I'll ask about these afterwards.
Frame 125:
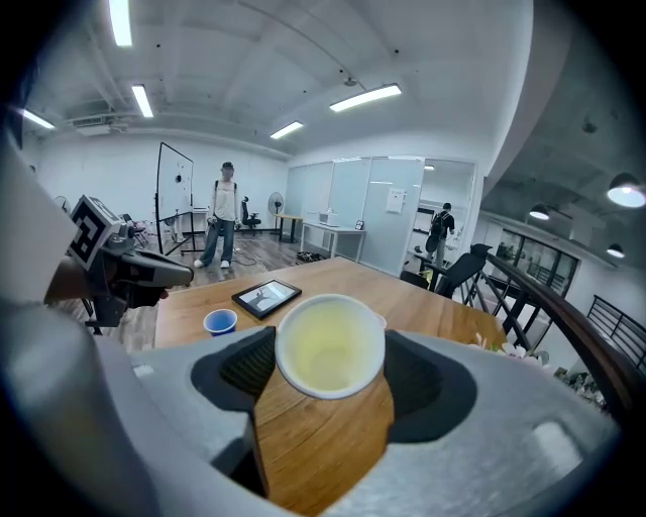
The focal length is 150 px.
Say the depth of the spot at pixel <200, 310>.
About 0.38 m

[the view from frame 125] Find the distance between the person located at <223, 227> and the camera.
About 2.19 m

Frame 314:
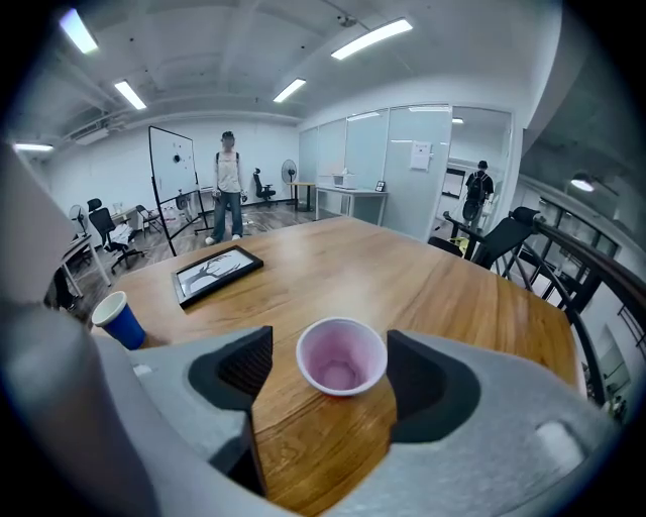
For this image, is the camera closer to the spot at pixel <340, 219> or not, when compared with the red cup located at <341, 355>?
No

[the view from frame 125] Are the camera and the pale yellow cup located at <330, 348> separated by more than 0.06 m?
Yes

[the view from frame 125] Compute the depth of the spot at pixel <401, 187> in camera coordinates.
About 2.74 m

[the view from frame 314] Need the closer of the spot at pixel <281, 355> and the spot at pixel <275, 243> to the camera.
The spot at pixel <281, 355>

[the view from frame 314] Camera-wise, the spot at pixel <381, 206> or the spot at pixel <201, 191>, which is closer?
The spot at pixel <381, 206>

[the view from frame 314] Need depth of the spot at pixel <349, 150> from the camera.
About 3.14 m

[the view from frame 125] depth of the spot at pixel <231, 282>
About 0.57 m

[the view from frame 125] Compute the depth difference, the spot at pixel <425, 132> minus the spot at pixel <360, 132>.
About -0.90 m

